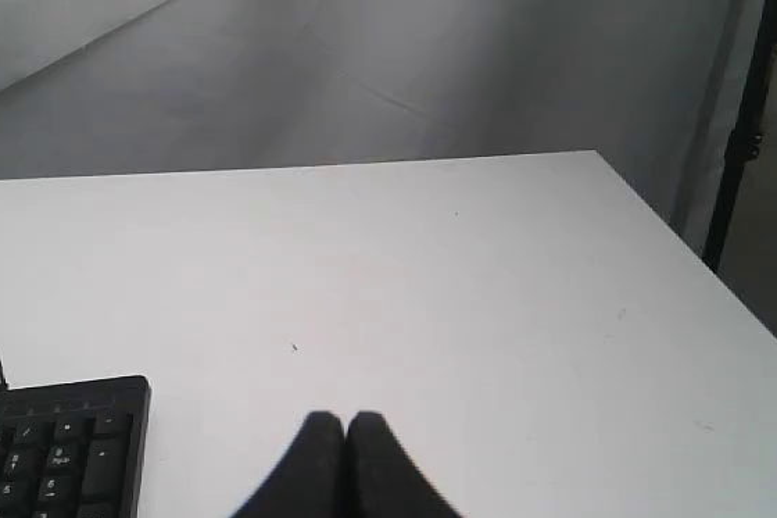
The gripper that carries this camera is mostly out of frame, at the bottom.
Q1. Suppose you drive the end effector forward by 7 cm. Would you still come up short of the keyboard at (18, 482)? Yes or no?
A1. Yes

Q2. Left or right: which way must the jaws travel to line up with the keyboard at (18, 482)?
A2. left

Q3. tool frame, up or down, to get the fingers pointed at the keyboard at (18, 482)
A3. Down

